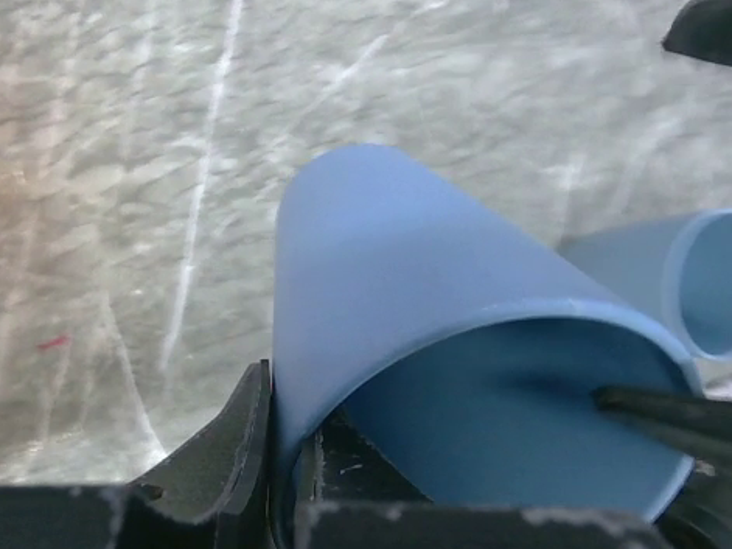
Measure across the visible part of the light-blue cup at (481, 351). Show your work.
Physical size: about 8.0 cm
Opposite edges: (273, 349), (685, 353)
Size in pixels = sqrt((685 - 273)^2 + (353 - 349)^2) = 412 px
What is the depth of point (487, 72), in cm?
37.1
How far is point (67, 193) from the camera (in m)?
0.303
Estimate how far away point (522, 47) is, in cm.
37.8
